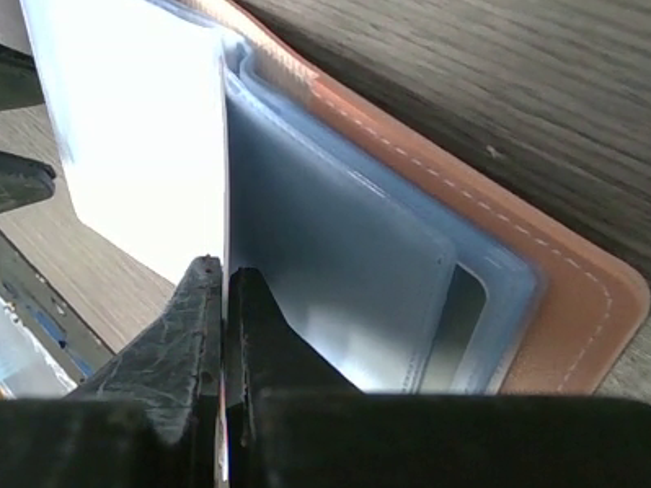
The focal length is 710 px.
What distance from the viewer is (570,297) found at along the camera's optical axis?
10.7 centimetres

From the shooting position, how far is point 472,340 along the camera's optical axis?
0.386 feet

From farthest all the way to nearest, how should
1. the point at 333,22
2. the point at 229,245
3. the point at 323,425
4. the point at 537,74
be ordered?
the point at 229,245 → the point at 333,22 → the point at 537,74 → the point at 323,425

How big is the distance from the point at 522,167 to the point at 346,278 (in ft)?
0.13

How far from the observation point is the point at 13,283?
1.480 ft

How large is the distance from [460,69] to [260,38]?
0.04 meters

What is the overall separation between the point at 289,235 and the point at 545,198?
0.160ft

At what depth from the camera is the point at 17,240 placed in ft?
1.27

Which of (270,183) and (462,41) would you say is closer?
(462,41)

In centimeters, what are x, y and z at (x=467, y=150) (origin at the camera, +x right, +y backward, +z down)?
(2.1, -11.0, -1.4)

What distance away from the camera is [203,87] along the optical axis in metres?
0.14

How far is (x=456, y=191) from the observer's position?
109mm

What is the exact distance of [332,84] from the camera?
0.12m

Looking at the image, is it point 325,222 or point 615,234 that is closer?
point 615,234

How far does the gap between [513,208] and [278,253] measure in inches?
2.01

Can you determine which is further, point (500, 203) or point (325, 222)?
point (325, 222)

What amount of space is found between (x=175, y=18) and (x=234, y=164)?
30mm

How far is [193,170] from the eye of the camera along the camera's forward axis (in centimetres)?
15.7

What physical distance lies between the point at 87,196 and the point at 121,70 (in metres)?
0.06

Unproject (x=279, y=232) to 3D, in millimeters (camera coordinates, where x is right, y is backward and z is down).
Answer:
(-9, -136, -2)

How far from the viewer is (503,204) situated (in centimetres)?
10.5

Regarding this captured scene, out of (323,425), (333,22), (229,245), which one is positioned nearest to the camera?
(323,425)

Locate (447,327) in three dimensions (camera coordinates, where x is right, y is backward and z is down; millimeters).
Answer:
(19, -120, 13)
